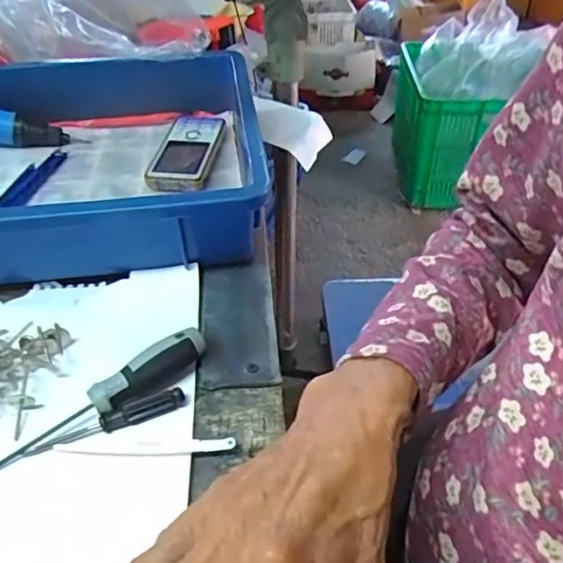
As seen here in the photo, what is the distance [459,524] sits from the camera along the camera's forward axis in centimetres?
23.2

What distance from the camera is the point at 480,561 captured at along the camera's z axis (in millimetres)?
219

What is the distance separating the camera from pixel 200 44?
586mm

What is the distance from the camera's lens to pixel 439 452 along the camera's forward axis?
10.42 inches

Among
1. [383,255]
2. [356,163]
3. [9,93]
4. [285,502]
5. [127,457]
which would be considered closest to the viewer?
[285,502]

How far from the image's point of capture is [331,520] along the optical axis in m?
0.197

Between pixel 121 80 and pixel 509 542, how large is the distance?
1.898 feet

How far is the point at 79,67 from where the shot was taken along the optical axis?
0.575 metres

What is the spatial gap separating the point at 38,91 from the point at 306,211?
126.3cm

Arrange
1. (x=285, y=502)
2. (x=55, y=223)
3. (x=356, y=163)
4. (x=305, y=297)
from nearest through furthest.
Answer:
(x=285, y=502) → (x=55, y=223) → (x=305, y=297) → (x=356, y=163)

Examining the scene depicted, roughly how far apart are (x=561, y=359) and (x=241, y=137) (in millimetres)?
444

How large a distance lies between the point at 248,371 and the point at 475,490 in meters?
0.160

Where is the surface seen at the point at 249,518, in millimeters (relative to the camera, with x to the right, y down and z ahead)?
(-12, 88, 197)

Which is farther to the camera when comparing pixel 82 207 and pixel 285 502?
pixel 82 207

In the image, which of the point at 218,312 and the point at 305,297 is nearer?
the point at 218,312

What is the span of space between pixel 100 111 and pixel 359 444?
1.894 feet

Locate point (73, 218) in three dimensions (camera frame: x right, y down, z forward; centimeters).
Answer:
(-14.4, -4.4, 36.7)

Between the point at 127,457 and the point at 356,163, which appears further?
the point at 356,163

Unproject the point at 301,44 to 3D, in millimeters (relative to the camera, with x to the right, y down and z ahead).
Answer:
(28, -332, 744)

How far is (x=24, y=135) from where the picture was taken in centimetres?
57.5

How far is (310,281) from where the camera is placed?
5.030 ft

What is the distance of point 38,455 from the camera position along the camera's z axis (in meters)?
0.302

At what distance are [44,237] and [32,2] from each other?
13.60 inches
